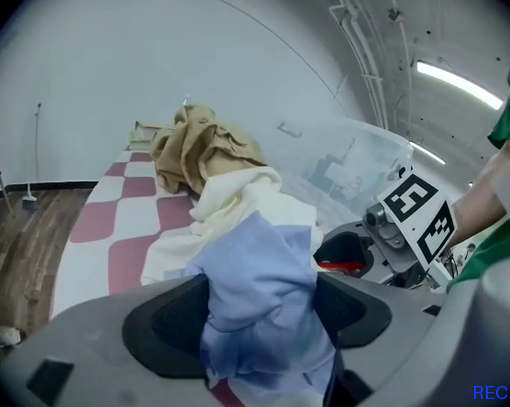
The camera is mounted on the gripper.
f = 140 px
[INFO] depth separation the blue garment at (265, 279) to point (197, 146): 14.9 cm.
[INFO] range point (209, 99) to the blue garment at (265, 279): 162.3 cm.
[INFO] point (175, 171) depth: 22.2 cm.
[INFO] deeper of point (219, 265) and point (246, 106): Point (246, 106).
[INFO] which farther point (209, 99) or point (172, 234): Point (209, 99).
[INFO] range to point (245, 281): 6.5 cm.
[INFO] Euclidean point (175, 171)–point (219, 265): 21.0 cm.
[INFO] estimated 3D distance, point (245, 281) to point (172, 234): 15.5 cm.
